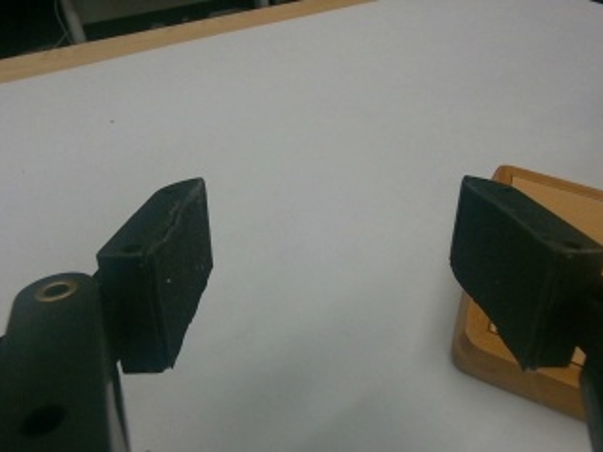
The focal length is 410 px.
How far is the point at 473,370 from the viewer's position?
156mm

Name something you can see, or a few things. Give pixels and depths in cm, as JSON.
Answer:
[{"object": "wooden board", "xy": [556, 200], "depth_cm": 21.0}]

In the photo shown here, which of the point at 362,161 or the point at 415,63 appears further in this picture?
the point at 415,63

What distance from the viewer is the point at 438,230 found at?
21.8 centimetres

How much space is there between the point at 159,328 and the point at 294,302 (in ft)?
0.365

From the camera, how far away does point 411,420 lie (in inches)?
5.86

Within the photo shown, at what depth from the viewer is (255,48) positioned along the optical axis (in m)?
0.376

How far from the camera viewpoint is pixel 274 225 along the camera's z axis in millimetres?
217

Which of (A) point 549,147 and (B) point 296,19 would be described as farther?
(B) point 296,19

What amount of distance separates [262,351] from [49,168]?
0.578ft

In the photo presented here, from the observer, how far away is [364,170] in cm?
25.3

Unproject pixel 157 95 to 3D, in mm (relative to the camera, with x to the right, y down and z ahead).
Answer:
(-108, -99, 309)

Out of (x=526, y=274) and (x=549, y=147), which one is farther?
(x=549, y=147)

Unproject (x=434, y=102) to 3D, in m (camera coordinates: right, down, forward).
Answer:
(0.104, -0.096, 0.317)

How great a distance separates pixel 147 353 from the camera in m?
0.077

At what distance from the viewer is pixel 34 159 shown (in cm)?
25.0

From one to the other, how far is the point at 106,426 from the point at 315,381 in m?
0.121

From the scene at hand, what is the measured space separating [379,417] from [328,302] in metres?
0.053
